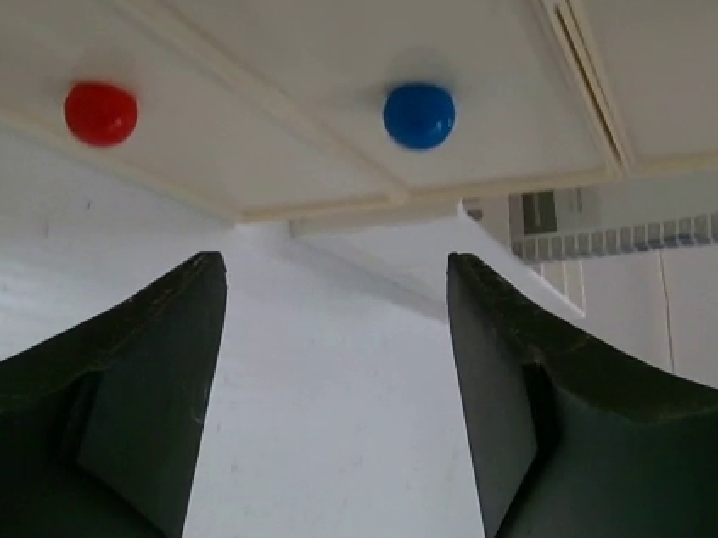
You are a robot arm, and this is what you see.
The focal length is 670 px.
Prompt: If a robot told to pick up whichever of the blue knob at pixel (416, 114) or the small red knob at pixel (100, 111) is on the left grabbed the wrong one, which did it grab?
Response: the blue knob

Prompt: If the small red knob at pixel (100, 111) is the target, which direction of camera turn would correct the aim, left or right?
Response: left

